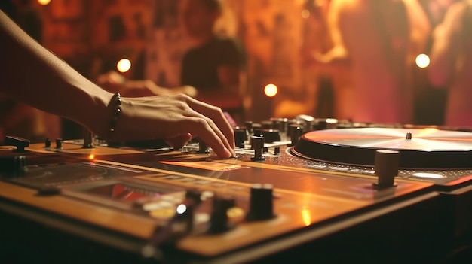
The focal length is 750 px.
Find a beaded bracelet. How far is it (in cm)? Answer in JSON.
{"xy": [115, 113], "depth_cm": 88.9}
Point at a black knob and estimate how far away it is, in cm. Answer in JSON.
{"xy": [220, 214], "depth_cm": 59.0}
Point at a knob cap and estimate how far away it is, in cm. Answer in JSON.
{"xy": [386, 167], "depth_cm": 74.7}
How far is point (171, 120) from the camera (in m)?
0.92
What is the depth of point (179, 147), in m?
1.02
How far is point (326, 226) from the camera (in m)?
0.63
